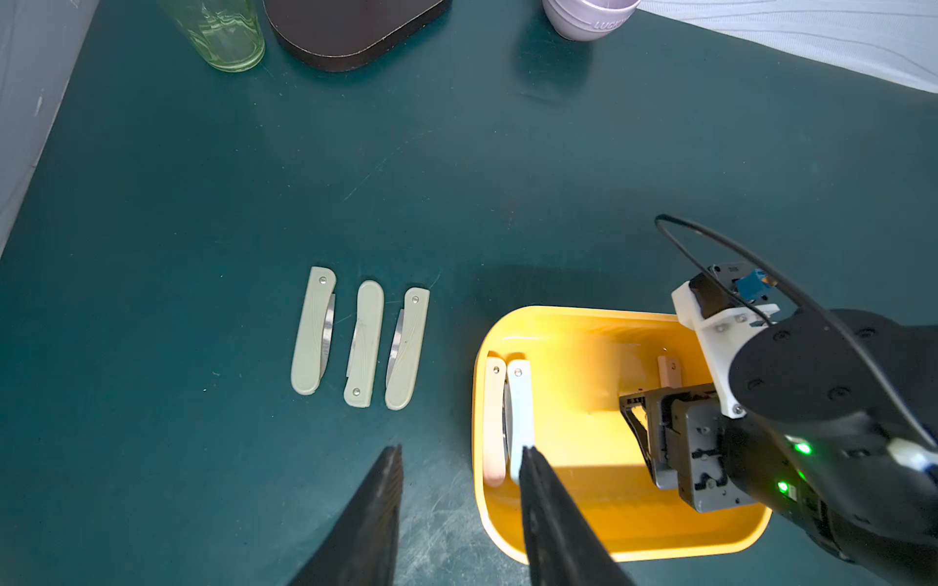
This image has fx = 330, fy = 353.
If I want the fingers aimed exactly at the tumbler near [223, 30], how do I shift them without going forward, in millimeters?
left: 208, then up: 145
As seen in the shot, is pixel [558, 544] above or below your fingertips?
below
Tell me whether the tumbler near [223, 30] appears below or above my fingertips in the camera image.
above
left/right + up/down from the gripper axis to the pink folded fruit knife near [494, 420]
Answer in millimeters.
right: 25, then down: 132
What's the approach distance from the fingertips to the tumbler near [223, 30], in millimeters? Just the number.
283
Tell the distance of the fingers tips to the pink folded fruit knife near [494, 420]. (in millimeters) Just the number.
192
